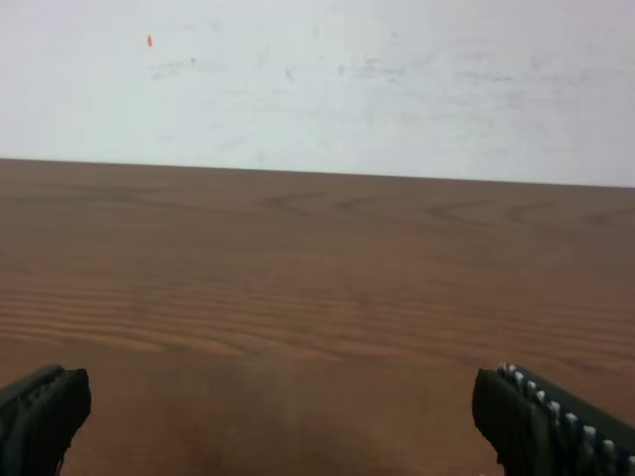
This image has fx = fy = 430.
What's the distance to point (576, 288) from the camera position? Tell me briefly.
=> From where the picture was taken, point (576, 288) is about 42.5cm away.
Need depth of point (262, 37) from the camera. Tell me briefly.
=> The distance between the lens and point (262, 37) is 53.1cm.
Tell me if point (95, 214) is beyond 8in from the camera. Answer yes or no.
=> yes
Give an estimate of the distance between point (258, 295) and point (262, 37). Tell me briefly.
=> The distance of point (258, 295) from point (262, 37) is about 33.7cm.
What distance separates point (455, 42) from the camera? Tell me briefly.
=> The distance between the lens and point (455, 42) is 54.1cm.
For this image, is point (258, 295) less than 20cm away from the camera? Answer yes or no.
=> no
